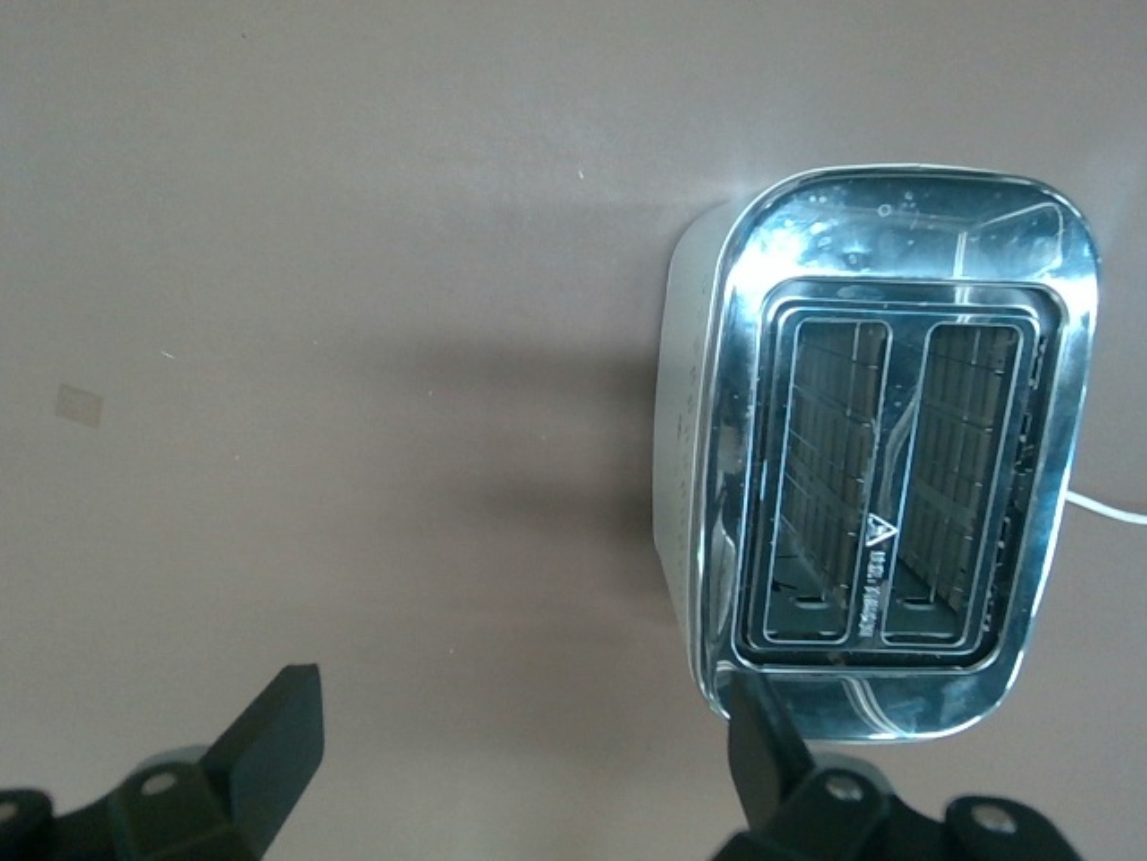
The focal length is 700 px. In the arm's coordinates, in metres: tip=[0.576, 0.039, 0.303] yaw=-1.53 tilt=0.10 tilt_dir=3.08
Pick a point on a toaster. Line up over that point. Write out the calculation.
Toaster: pixel (886, 487)
Spot straight below the gripper: (561, 424)
Offset right in the image ≈ 0.138 m
Offset up in the image ≈ 0.009 m, after correcting for the viewing angle (in raw pixels, the point is below the landing spot)
Image right, in the arm's axes = (cos(yaw), sin(yaw)) = (cos(-1.53), sin(-1.53)) = (0.041, -0.999)
Image up, in the arm's axes = (-sin(yaw), cos(yaw)) = (0.999, 0.041)
Move = offset right × image right + offset up × image up = 0.138 × (0.041, -0.999) + 0.009 × (0.999, 0.041) = (0.015, -0.137) m
Goal = tip + move = (0.576, 0.039) + (0.015, -0.137) = (0.591, -0.098) m
Distance to move = √(0.015² + (-0.137)²) = 0.138 m
Lined up already (within 0.02 m)? 0.138 ≥ 0.02, so no
